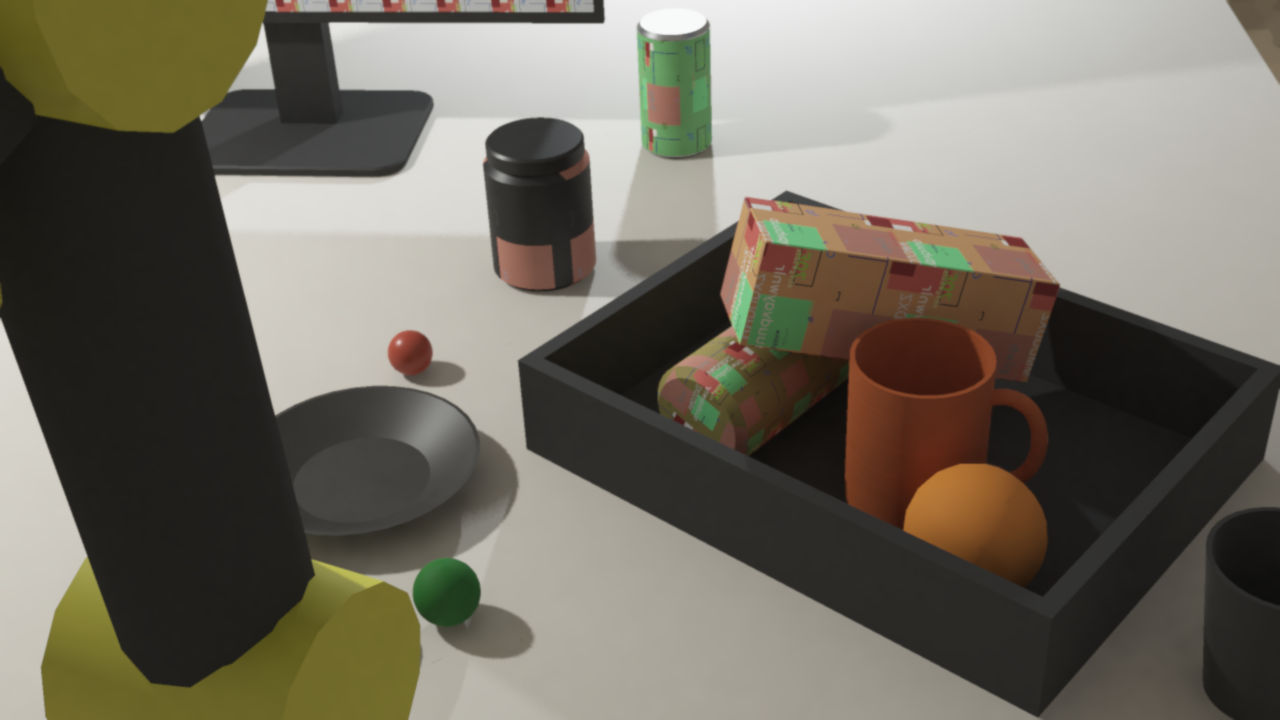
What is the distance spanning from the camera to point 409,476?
3.600ft

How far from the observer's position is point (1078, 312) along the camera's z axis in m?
1.115

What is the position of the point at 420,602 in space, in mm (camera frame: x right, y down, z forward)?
(-131, 144, 960)

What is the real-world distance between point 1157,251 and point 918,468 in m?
0.431

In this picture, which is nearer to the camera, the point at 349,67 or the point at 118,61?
the point at 118,61

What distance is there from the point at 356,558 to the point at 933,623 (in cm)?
36.8

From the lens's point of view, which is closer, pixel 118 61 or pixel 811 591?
pixel 118 61

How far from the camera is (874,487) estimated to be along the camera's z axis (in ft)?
3.339

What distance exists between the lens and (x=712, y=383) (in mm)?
1048

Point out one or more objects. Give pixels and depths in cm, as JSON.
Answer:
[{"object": "ball", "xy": [410, 352], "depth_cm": 118.3}, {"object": "mug", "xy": [920, 425], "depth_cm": 97.6}]

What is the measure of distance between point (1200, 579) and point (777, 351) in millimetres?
302

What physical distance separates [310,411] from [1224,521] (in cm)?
61.1

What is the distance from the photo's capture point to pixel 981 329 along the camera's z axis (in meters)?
1.054

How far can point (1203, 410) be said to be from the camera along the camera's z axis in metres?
1.083

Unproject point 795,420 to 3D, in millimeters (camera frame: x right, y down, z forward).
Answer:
(109, 43, 1134)

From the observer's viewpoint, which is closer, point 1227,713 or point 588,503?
point 1227,713

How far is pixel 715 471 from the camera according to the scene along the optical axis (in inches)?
39.11

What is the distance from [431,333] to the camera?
1252 mm
